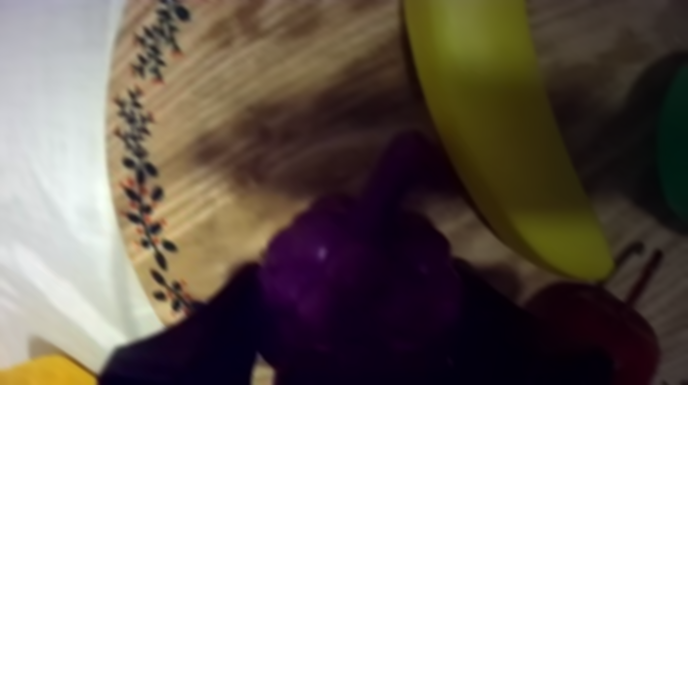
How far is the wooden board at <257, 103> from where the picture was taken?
14.3 centimetres
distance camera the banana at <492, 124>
9.1 centimetres
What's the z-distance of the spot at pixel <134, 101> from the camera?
14.9 centimetres
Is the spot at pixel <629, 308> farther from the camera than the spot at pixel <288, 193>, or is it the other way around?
the spot at pixel <288, 193>
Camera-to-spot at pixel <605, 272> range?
10.8 centimetres
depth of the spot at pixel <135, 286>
19.3 centimetres
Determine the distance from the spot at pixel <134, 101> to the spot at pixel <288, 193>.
7.8 centimetres
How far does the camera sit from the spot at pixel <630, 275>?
12.6 centimetres
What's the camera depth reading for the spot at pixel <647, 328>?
10.1 centimetres
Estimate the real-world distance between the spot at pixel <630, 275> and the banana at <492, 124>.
10.0 centimetres
